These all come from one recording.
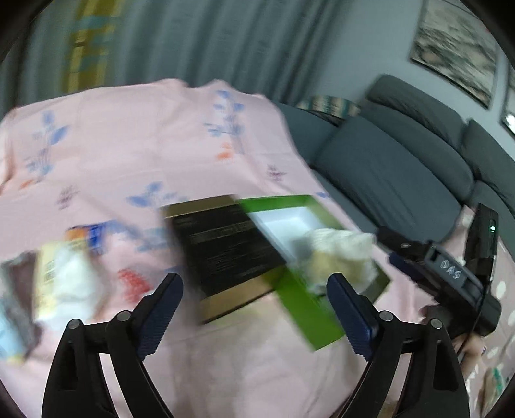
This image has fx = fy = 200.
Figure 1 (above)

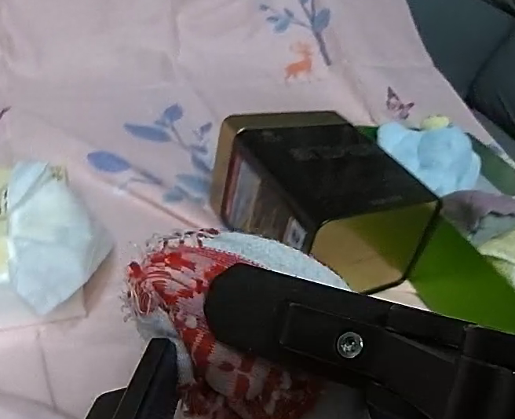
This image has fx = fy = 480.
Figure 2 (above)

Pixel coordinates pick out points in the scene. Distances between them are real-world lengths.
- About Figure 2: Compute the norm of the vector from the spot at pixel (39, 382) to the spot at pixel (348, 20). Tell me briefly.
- Looks like 68.8 centimeters.
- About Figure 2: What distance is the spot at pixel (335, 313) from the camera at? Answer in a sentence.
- The camera is 9.0 centimeters from the spot at pixel (335, 313).
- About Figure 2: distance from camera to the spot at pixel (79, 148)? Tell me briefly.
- 44.3 centimeters.
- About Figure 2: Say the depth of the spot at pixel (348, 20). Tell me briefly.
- Somewhere near 73.7 centimeters.
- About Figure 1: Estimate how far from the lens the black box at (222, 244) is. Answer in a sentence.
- The depth is 23.3 centimeters.
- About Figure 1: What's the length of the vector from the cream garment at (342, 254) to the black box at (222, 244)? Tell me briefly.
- Somewhere around 18.9 centimeters.
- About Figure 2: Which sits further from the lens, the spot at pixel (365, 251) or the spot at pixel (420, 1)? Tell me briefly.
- Looks like the spot at pixel (420, 1).
